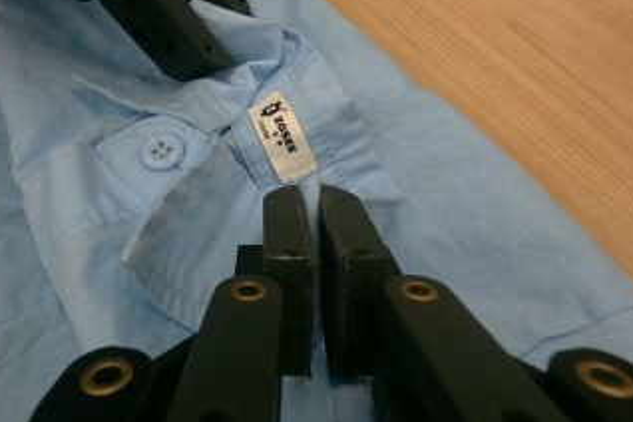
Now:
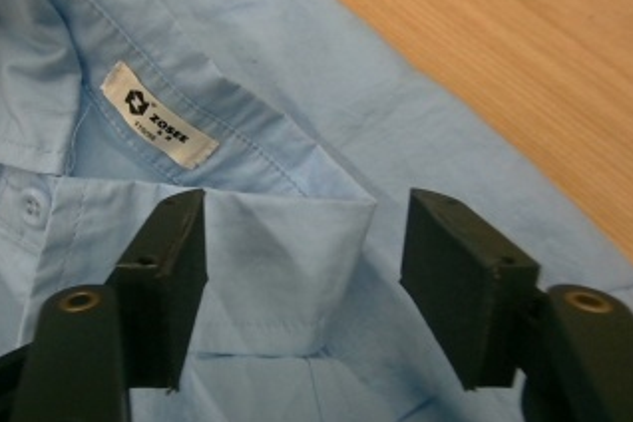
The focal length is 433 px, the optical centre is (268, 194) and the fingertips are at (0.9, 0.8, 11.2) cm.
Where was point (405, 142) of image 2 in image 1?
[409, 154]
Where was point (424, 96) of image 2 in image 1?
[429, 109]
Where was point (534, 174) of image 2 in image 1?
[539, 191]
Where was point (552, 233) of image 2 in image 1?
[560, 251]
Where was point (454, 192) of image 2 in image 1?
[460, 205]
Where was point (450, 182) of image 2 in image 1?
[456, 195]
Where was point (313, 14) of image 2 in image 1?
[315, 21]
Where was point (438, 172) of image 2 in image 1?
[444, 185]
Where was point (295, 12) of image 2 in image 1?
[297, 24]
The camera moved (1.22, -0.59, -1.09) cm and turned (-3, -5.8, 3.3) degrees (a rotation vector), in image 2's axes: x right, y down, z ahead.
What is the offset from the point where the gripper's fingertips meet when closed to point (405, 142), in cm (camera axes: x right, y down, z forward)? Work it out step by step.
In image 1: (409, 154)
Lens distortion: small
Corrected for the turn = (409, 154) rotated by (3, 5.8, -3.3) degrees = (457, 119)
Disparity in x = 457 − 405 = 52 px
Pixels from centre = 457 − 268 = 189 px
Depth = (focal length × move right − pixels from centre × move ahead) ÷ disparity = (433 × 1.22 − 189 × (-1.09)) ÷ 52 = (528.26 − (-206.01)) ÷ 52 = 734.27 ÷ 52 = 14.1 cm
Right of the camera = (x − centre x) × depth ÷ focal length = (405 − 268) × 14.1 ÷ 433 = 4.5 cm
Down from the camera = (y − centre y) × depth ÷ focal length = (142 − 194) × 14.1 ÷ 433 = -1.7 cm
From the fingertips = (right, down, depth) − fingertips = (4.5, -1.7, 14.1) − (0.9, 0.8, 11.2) = (3.6, -2.5, 2.9) cm
Is that point where the fingertips would close? no
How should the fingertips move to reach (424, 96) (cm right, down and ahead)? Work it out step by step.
In image 1: (429, 109)
Lens distortion: small
Corrected for the turn = (429, 109) rotated by (3, 5.8, -3.3) degrees = (477, 70)
Disparity in x = 477 − 424 = 53 px
Pixels from centre = 477 − 268 = 209 px
Depth = (focal length × move right − pixels from centre × move ahead) ÷ disparity = (433 × 1.22 − 209 × (-1.09)) ÷ 53 = (528.26 − (-227.81)) ÷ 53 = 756.07 ÷ 53 = 14.3 cm
Right of the camera = (x − centre x) × depth ÷ focal length = (424 − 268) × 14.3 ÷ 433 = 5.2 cm
Down from the camera = (y − centre y) × depth ÷ focal length = (96 − 194) × 14.3 ÷ 433 = -3.2 cm
From the fingertips = (right, down, depth) − fingertips = (5.2, -3.2, 14.3) − (0.9, 0.8, 11.2) = (4.3, -4.0, 3.1) cm
Is that point where the fingertips would close? no
